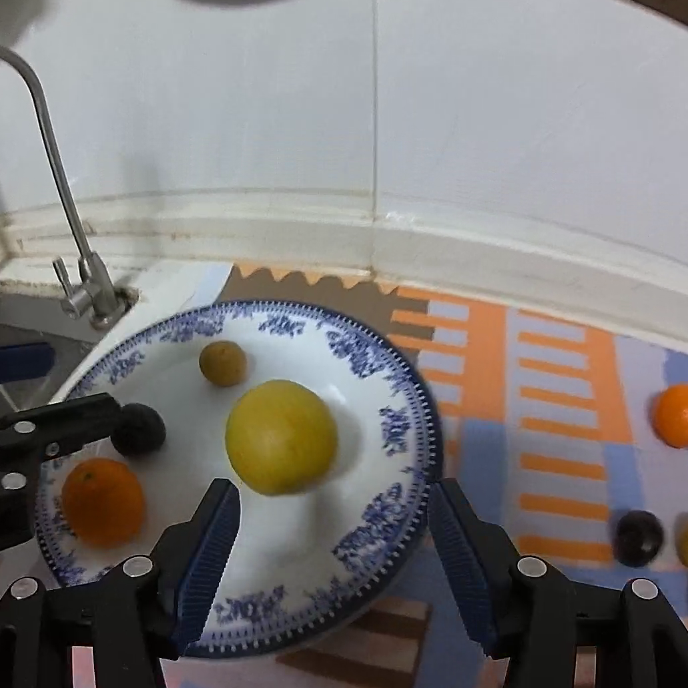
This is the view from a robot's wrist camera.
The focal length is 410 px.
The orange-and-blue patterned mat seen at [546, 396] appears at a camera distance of 9 inches.
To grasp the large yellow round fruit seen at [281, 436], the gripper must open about 2 inches.
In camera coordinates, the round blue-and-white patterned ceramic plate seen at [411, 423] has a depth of 8 inches.
